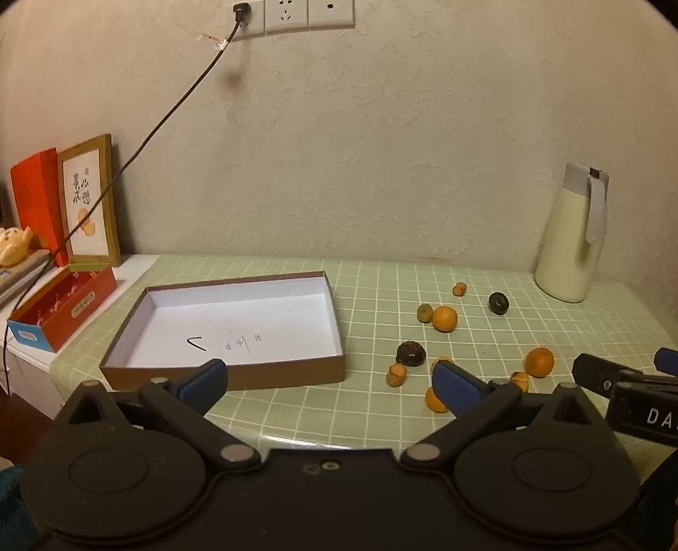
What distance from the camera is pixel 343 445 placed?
0.303 metres

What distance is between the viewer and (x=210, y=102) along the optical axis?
55.1cm

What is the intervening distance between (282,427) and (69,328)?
18.15 inches

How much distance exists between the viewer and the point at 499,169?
54.5cm

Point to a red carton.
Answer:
[63,305]

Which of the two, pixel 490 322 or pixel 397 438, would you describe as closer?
pixel 397 438

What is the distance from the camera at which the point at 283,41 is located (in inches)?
18.66

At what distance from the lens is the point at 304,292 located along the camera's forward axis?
544 mm

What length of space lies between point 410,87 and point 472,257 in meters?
0.383

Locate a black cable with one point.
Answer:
(167, 117)

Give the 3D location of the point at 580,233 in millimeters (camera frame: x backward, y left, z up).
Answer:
(-441, -453, 99)

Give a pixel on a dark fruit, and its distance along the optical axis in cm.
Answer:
(411, 353), 39.6 cm

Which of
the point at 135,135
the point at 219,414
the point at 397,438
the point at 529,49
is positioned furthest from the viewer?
the point at 135,135

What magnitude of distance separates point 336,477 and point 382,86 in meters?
0.619

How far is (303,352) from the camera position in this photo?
429 millimetres

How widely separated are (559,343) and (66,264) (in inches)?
48.85

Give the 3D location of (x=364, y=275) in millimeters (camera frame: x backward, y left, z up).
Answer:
(-612, -61, 22)

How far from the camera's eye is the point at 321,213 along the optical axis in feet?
2.138

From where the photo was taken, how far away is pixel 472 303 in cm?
52.6

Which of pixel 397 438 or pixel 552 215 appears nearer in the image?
pixel 397 438
